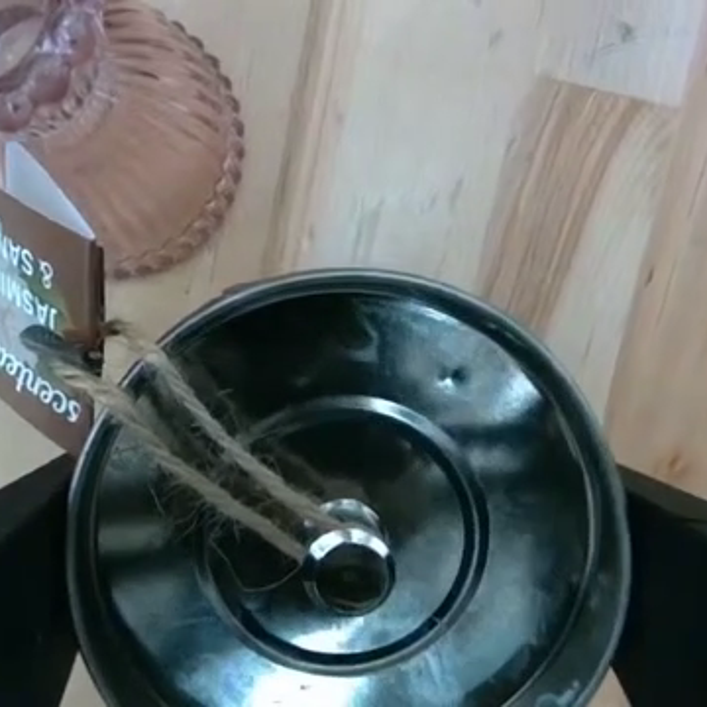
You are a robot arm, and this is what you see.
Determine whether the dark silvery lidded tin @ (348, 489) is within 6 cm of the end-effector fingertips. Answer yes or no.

Yes

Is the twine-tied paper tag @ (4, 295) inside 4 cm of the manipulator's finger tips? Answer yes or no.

No

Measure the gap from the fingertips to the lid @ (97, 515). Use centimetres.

4 cm

